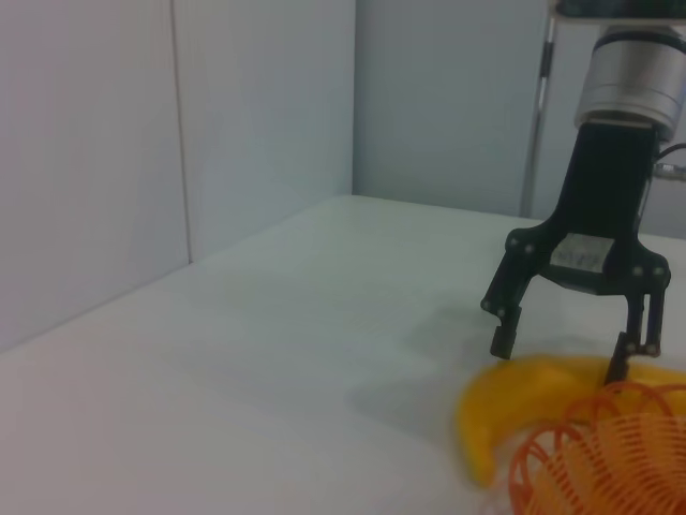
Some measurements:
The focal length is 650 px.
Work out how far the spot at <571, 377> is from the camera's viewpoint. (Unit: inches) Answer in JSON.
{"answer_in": 15.5}

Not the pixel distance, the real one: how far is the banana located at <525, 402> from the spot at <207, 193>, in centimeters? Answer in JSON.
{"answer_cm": 38.8}

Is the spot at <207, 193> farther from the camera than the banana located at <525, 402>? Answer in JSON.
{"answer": true}

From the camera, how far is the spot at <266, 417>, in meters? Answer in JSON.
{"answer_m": 0.393}

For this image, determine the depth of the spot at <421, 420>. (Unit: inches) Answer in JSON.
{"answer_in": 15.5}

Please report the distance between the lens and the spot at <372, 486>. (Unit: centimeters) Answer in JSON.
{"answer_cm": 33.5}

